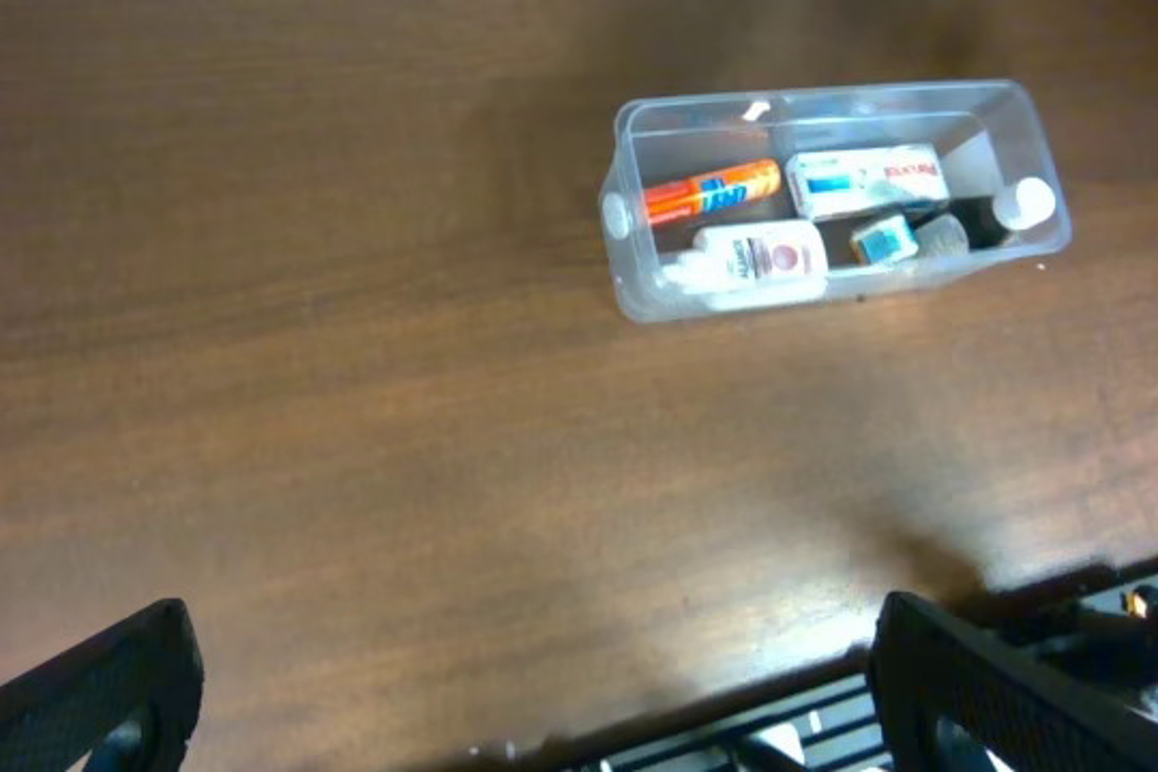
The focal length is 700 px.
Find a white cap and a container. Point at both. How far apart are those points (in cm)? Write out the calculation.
White cap: pixel (1023, 202), depth ≈ 46.0 cm
Container: pixel (685, 136), depth ≈ 48.8 cm
Offset in the image plane ≈ 22.8 cm
Depth offset = 48.8 − 46.0 = 2.8 cm
Total distance = √(offset in the image plane² + depth offset²) = √(22.8² + 2.8²) = 23.0 cm
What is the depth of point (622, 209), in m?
0.489
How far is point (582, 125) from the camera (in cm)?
54.3
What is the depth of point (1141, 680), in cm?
43.7
